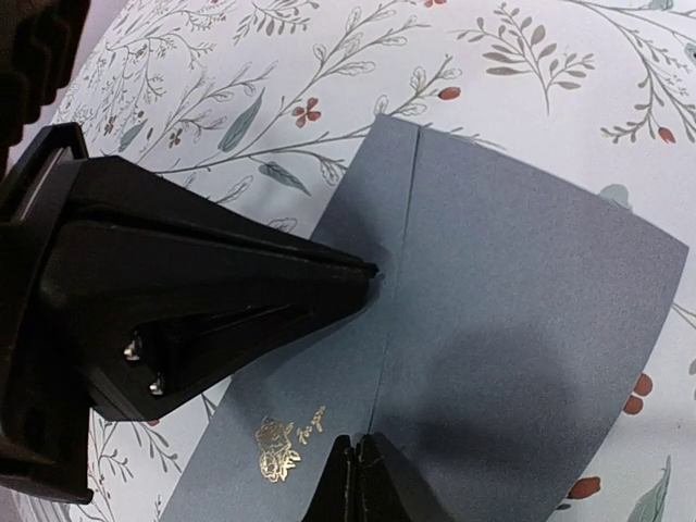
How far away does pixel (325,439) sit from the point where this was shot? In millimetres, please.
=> 107 millimetres
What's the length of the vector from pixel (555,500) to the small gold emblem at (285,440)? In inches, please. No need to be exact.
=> 3 inches
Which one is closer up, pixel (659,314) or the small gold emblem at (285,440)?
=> pixel (659,314)
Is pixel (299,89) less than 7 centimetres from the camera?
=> no
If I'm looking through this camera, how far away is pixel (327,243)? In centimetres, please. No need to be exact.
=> 12 centimetres
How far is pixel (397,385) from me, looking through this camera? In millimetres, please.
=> 102 millimetres
